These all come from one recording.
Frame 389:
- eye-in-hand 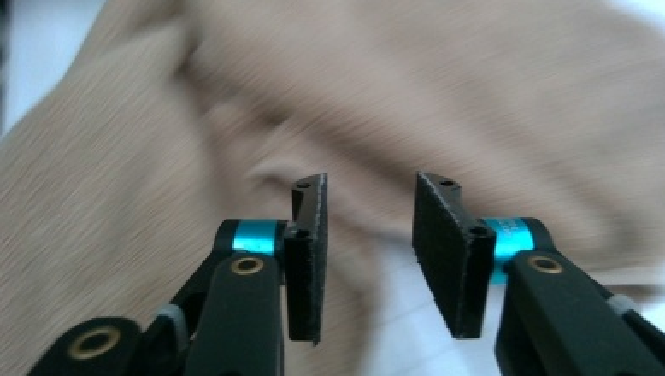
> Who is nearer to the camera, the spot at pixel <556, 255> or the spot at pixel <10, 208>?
the spot at pixel <556, 255>
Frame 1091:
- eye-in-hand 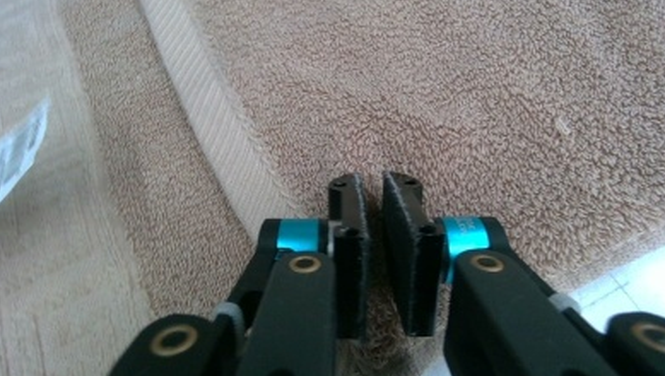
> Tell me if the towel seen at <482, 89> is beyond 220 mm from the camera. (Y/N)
N
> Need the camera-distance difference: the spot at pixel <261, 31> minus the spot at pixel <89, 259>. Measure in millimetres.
52 mm
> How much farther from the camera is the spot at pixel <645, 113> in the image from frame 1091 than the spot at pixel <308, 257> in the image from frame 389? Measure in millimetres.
55 mm
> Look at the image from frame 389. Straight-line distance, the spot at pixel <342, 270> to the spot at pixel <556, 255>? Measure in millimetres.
108 mm
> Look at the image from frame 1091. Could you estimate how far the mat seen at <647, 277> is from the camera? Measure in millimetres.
97 mm
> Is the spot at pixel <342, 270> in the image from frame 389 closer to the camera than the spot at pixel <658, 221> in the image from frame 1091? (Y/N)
N
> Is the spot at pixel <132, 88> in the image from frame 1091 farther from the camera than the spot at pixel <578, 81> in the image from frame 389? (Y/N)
N
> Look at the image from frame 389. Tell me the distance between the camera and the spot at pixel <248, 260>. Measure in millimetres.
72 mm
